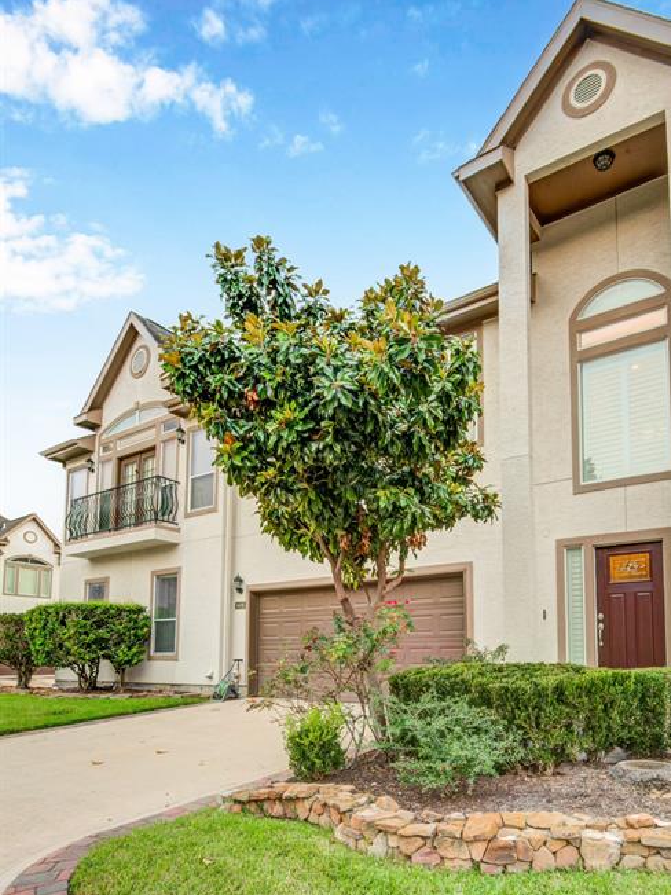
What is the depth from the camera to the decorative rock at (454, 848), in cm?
370.1
